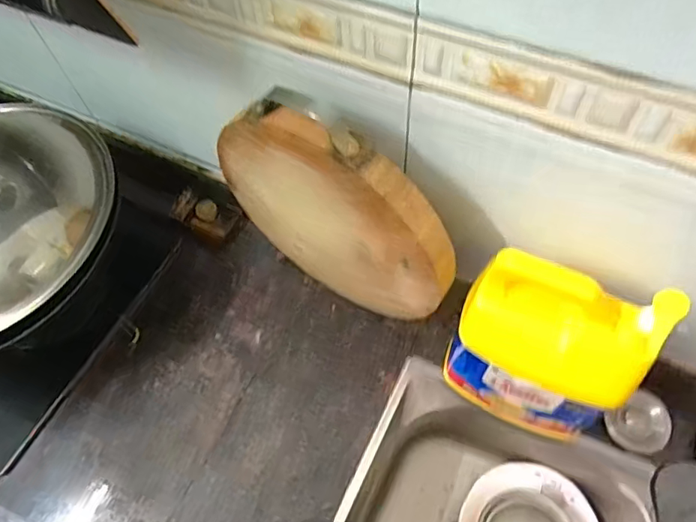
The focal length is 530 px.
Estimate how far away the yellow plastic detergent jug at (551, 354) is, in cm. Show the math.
Edge pixels: (461, 309), (649, 371)
Actual span ≈ 22.6 cm
Apparent span = √((649 - 461)² + (371 - 309)²) = 198 px
Depth = focal length × actual span / apparent span = 530 × 22.6 / 198 = 60.5 cm
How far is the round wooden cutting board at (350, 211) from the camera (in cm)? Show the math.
Edge pixels: (225, 125), (447, 290)
Actual span ≈ 35.6 cm
Apparent span = √((447 - 225)² + (290 - 125)²) = 277 px
Depth = focal length × actual span / apparent span = 530 × 35.6 / 277 = 68.1 cm
